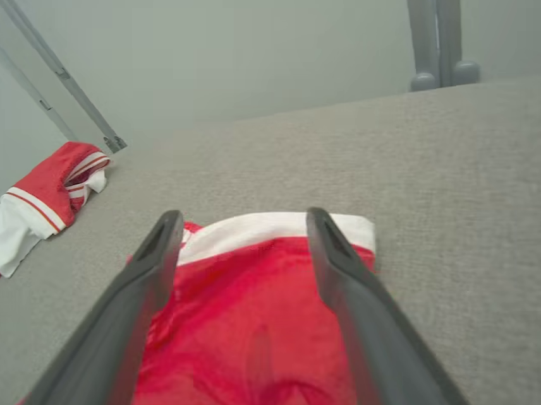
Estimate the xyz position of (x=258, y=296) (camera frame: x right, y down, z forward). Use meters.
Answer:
(-0.006, 0.047, 0.158)

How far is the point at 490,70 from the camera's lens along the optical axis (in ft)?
1.77

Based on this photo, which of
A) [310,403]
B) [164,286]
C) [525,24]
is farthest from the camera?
[525,24]

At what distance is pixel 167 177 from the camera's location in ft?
1.19

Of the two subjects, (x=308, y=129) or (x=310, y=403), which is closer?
(x=310, y=403)

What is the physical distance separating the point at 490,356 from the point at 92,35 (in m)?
0.99

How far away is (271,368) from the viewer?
14.0cm

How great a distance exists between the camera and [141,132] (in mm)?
989

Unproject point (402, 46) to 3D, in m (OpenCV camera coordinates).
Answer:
(0.226, -0.269, 0.551)

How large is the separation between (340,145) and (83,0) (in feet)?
2.65

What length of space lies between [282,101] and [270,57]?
104 millimetres

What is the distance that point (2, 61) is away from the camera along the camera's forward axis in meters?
0.78

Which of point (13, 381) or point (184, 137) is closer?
point (13, 381)

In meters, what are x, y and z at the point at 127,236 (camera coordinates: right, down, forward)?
(-0.141, 0.035, 0.298)

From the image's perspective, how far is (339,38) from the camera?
0.57m

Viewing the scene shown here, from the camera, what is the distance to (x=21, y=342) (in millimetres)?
253

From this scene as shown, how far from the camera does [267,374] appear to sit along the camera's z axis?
139mm

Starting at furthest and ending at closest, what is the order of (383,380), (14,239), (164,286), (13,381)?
(14,239) → (13,381) → (164,286) → (383,380)

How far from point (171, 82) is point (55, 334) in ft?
2.30

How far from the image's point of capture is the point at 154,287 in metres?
0.08

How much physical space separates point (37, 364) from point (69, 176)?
0.25m

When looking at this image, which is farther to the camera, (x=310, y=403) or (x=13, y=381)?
(x=13, y=381)

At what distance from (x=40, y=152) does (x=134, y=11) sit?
1.714 ft
